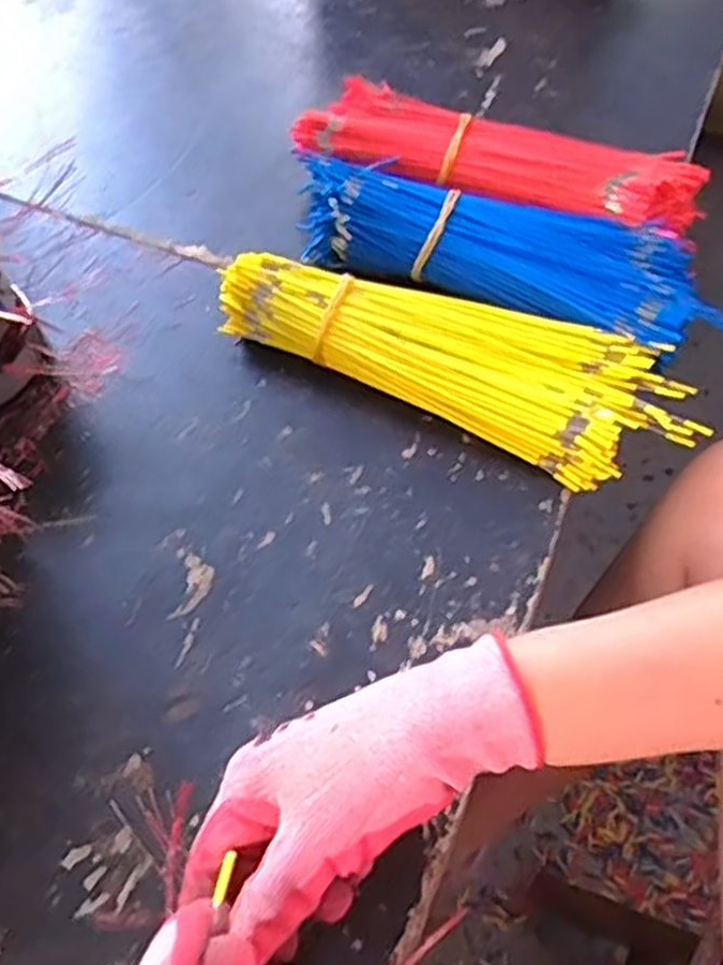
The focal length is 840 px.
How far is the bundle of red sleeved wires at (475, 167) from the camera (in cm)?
56.7
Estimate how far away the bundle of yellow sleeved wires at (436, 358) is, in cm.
48.9
